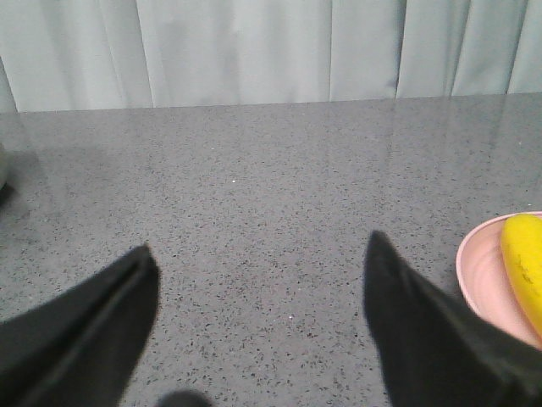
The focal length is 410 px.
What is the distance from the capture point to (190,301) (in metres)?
0.342

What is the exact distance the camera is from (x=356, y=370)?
278 mm

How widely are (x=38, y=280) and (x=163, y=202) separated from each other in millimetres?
148

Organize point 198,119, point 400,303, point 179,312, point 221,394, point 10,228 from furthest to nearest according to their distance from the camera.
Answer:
point 198,119, point 10,228, point 179,312, point 221,394, point 400,303

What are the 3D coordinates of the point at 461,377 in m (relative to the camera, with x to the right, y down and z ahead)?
(0.034, 0.034, 0.074)

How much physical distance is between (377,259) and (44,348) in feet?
0.256

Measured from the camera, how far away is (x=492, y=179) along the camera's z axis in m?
0.481

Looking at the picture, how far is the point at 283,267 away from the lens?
0.370 meters

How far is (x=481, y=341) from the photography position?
73 millimetres

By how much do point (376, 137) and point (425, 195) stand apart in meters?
0.161

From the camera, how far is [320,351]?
0.961 ft

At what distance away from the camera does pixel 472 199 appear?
17.61 inches

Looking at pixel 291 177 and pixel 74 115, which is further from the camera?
pixel 74 115

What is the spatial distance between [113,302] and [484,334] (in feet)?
0.235

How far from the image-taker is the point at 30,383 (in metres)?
0.064

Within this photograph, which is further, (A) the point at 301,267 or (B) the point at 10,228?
(B) the point at 10,228

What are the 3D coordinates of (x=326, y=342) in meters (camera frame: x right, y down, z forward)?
(0.039, 0.113, 0.300)

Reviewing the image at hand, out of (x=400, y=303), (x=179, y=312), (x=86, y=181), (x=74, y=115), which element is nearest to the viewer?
(x=400, y=303)

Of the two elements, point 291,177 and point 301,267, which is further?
point 291,177

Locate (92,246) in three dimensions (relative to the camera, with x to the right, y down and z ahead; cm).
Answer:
(-17.8, 6.1, 41.5)

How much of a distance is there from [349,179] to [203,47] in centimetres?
36.9

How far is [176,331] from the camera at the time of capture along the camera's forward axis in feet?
1.035

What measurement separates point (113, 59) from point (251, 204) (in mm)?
432
